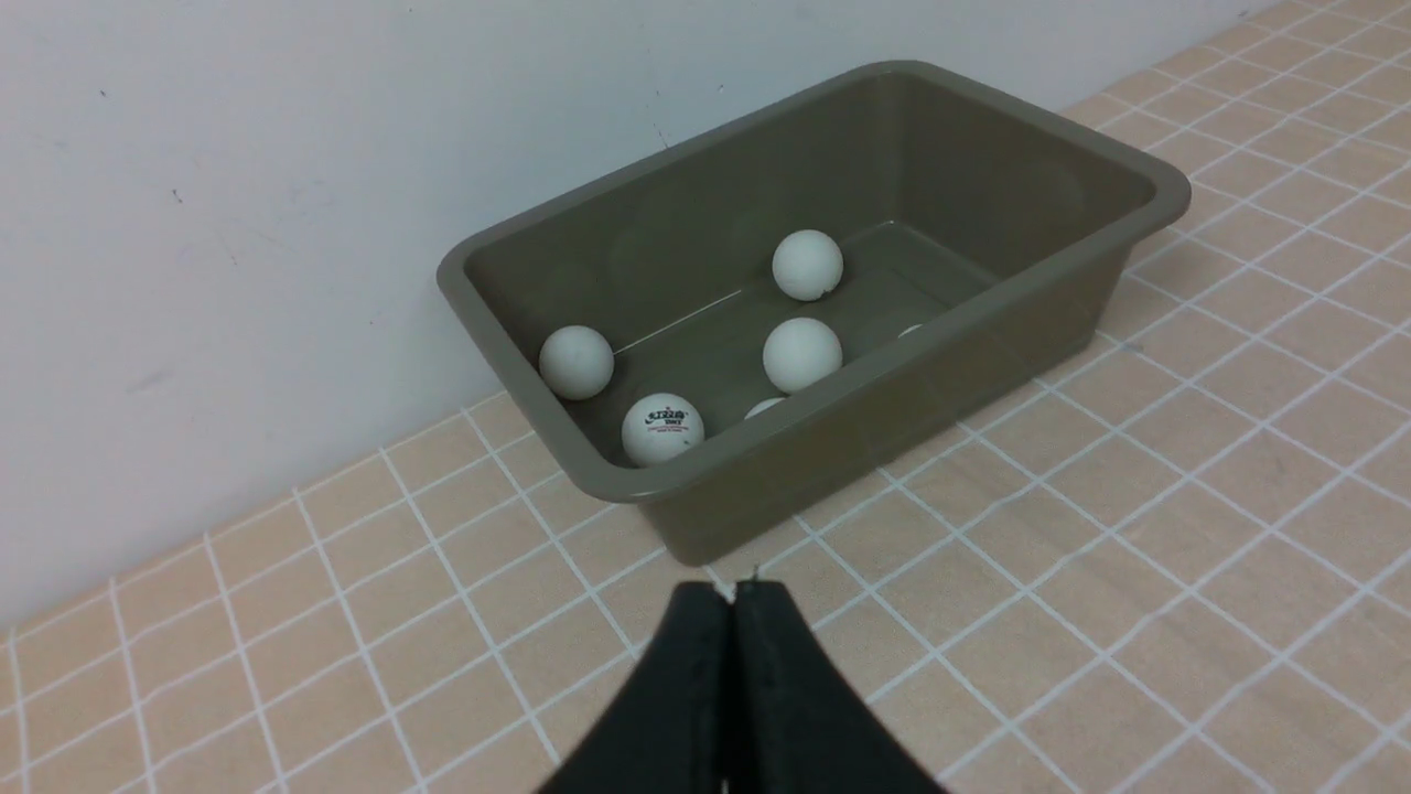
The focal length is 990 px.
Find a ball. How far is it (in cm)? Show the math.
Pixel: (800, 345)
Endpoints: (765, 371), (833, 333)
Span in the image = sqrt((833 - 765)^2 + (371 - 333)^2) = 78 px
Actual span ≈ 3.8 cm
Depth = focal length * actual span / span in the image = 990 * 3.8 / 78 = 48.2 cm
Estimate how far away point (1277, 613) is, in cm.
37.9
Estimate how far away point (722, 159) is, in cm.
54.6
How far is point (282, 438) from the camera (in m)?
0.521
